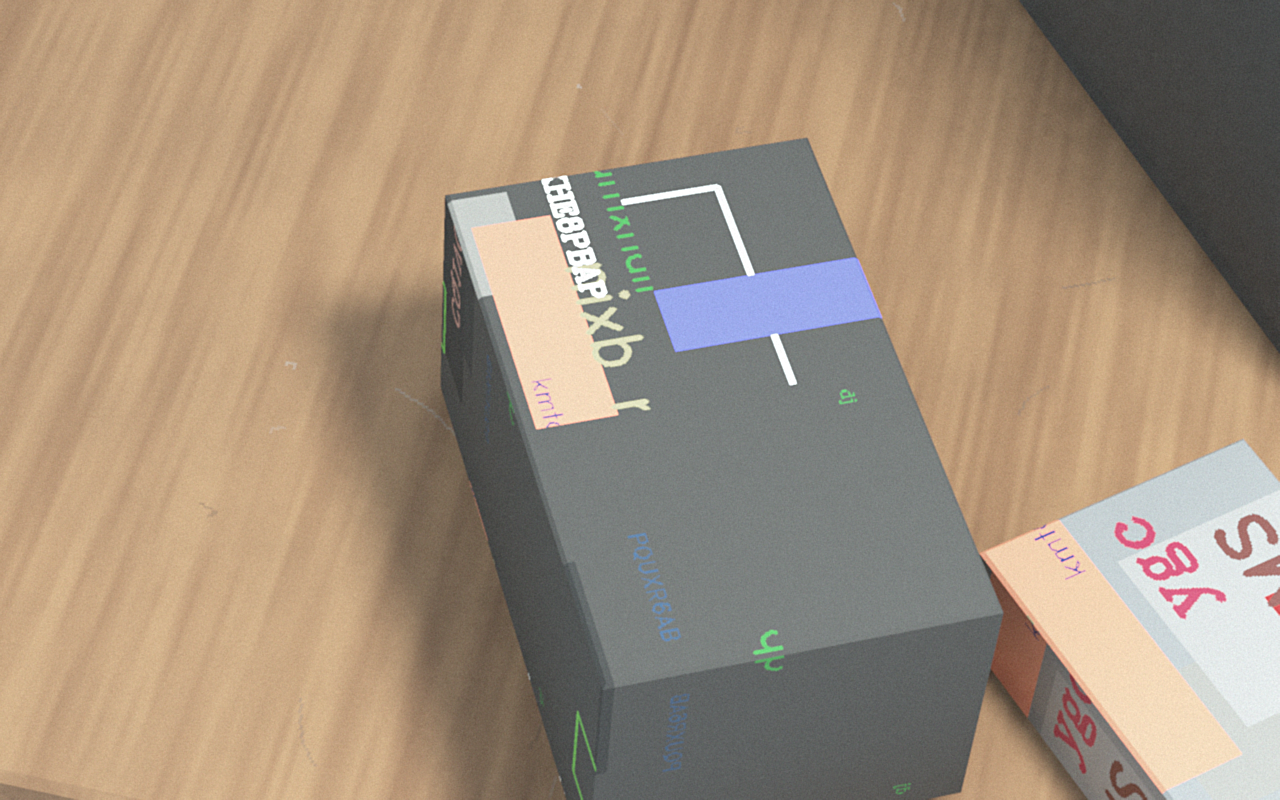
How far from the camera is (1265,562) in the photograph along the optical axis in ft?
2.376

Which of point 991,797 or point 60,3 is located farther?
point 60,3

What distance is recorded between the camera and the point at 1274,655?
0.709 metres

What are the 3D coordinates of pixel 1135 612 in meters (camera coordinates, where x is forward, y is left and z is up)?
(0.714, -0.101, -0.043)

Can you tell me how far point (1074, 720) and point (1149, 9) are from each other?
17.7 centimetres

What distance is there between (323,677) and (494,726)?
0.122 ft

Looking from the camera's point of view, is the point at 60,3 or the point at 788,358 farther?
the point at 60,3

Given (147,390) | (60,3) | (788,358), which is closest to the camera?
(788,358)

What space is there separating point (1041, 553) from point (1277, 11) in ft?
0.408

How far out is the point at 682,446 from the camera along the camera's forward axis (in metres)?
0.690

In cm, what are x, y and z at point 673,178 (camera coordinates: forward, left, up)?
(73.5, -0.7, 4.6)

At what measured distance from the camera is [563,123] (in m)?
0.832

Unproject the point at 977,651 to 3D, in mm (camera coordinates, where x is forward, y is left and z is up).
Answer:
(677, -65, -49)

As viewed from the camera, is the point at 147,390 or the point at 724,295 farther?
the point at 147,390

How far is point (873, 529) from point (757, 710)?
1.65 inches

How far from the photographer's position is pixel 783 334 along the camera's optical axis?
0.710m

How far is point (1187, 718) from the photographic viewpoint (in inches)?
27.49

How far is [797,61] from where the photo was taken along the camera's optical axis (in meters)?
0.850

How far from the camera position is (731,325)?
0.710 metres

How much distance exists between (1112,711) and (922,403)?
0.360 ft

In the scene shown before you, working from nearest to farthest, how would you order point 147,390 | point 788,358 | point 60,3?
point 788,358 < point 147,390 < point 60,3

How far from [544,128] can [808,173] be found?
0.110m

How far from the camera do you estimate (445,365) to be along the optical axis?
2.512 ft
